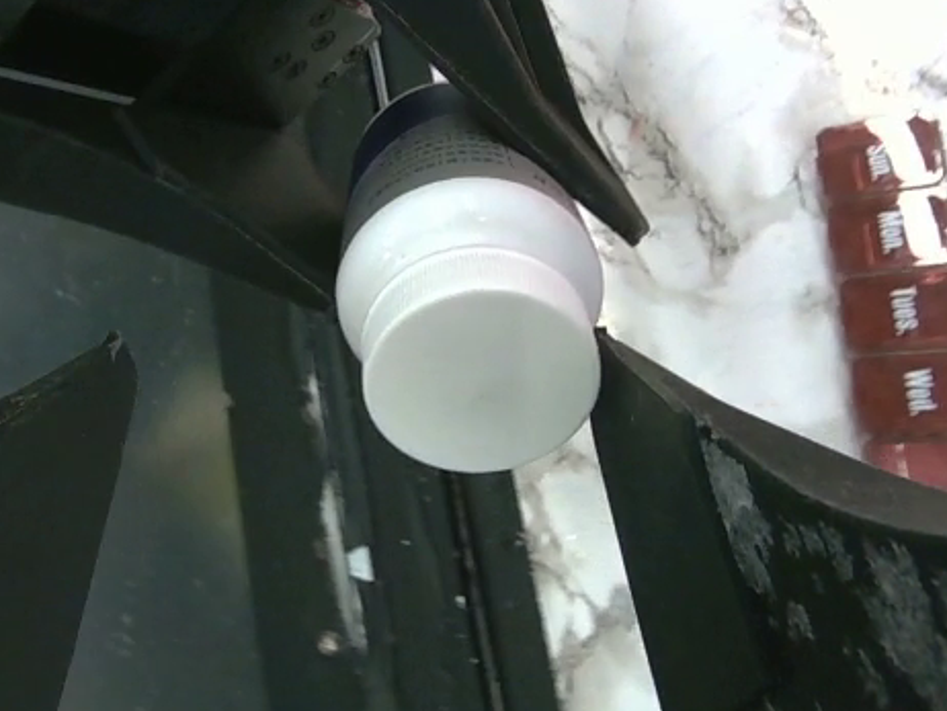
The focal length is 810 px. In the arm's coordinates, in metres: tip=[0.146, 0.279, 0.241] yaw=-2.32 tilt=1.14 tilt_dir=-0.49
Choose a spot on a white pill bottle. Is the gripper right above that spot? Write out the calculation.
White pill bottle: pixel (470, 287)
Spot straight below the gripper: (638, 385)
Offset right in the picture: about 0.031 m, ignoring height (the point only appears left of the landing spot because of the viewpoint)
Offset up in the picture: about 0.008 m
Picture right, in the arm's axes = (cos(yaw), sin(yaw)) = (cos(-2.32), sin(-2.32)) = (-0.681, -0.732)
Picture up, in the arm's axes = (-sin(yaw), cos(yaw)) = (0.732, -0.681)
Move = offset right * picture right + offset up * picture up = 0.031 * (-0.681, -0.732) + 0.008 * (0.732, -0.681) = (-0.015, -0.028) m
New position = tip + move = (0.146, 0.279) + (-0.015, -0.028) = (0.131, 0.251) m
Length of the move = sqrt((-0.015)^2 + (-0.028)^2) = 0.032 m
Lined up (within 0.02 m)? 0.032 >= 0.02, so no
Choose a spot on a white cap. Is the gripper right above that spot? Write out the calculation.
White cap: pixel (478, 351)
Spot straight below the gripper: (638, 385)
Offset right in the picture: about 0.029 m, ignoring height (the point only appears left of the landing spot because of the viewpoint)
Offset up in the picture: about 0.000 m
Picture right, in the arm's axes = (cos(yaw), sin(yaw)) = (cos(-2.32), sin(-2.32)) = (-0.681, -0.732)
Picture up, in the arm's axes = (-sin(yaw), cos(yaw)) = (0.732, -0.681)
Move = offset right * picture right + offset up * picture up = 0.029 * (-0.681, -0.732) + 0.000 * (0.732, -0.681) = (-0.020, -0.021) m
New position = tip + move = (0.146, 0.279) + (-0.020, -0.021) = (0.126, 0.258) m
Length of the move = sqrt((-0.020)^2 + (-0.021)^2) = 0.029 m
Lined up (within 0.02 m)? 0.029 >= 0.02, so no
